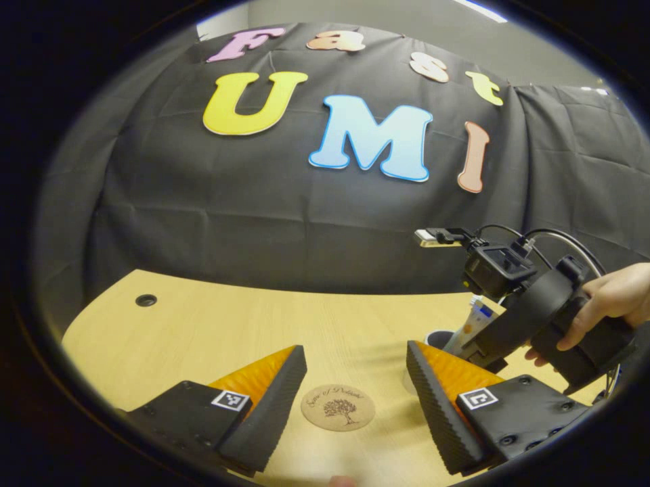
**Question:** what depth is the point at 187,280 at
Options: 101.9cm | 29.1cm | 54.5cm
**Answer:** 54.5cm

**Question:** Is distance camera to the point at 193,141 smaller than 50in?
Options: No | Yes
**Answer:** Yes

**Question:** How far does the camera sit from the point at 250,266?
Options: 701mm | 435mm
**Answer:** 701mm

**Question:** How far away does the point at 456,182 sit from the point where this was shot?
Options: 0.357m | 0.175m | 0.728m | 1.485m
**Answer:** 0.728m

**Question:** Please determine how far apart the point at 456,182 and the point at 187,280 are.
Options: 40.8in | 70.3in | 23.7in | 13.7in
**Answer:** 40.8in

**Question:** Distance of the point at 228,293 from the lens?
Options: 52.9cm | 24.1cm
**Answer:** 52.9cm

